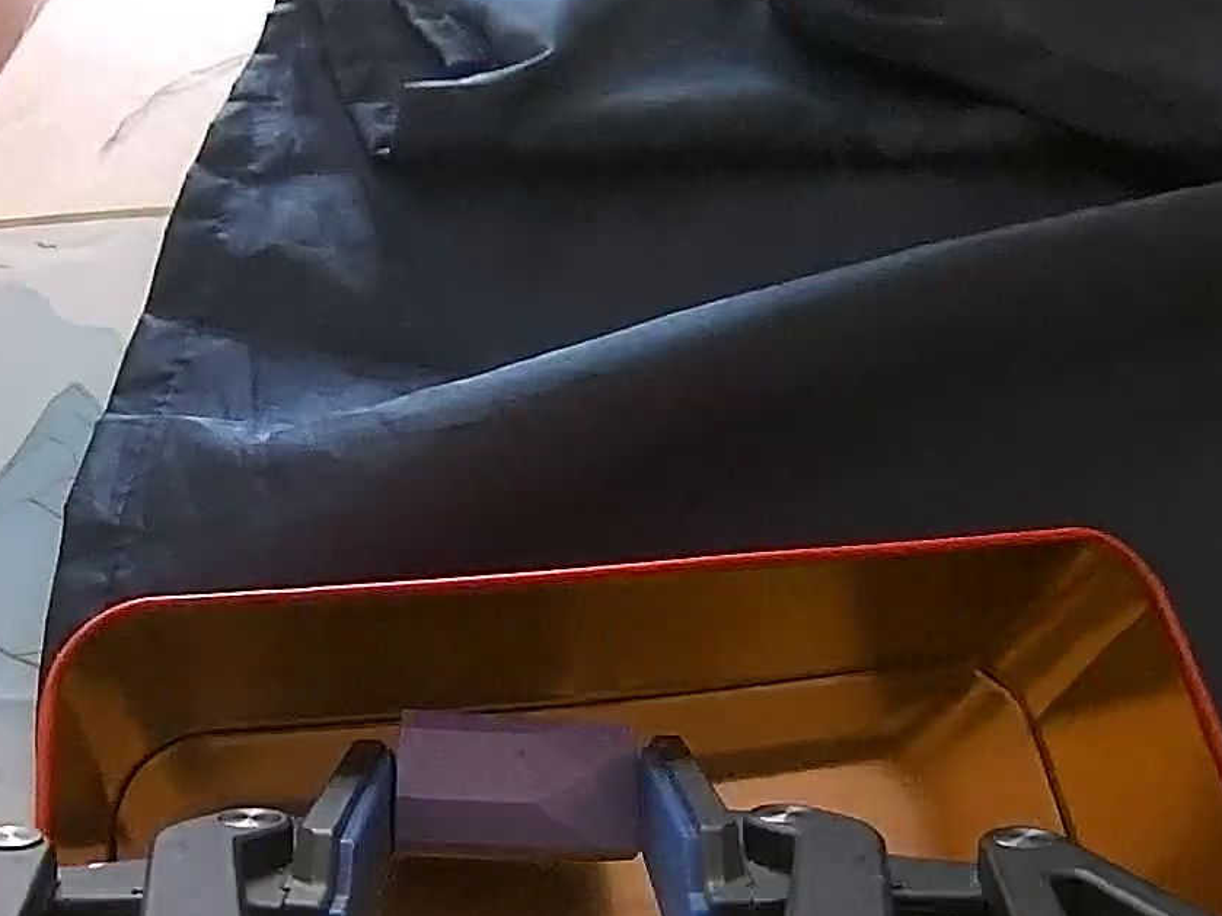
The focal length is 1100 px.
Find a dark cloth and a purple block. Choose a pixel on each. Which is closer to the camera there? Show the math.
Dark cloth: pixel (1090, 268), depth ≈ 24.4 cm
Purple block: pixel (482, 787), depth ≈ 14.7 cm
Compare the depths: 14.7 < 24.4
Closer: purple block
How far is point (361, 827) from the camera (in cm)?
11.8
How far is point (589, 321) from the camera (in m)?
0.27
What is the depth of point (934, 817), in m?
0.20
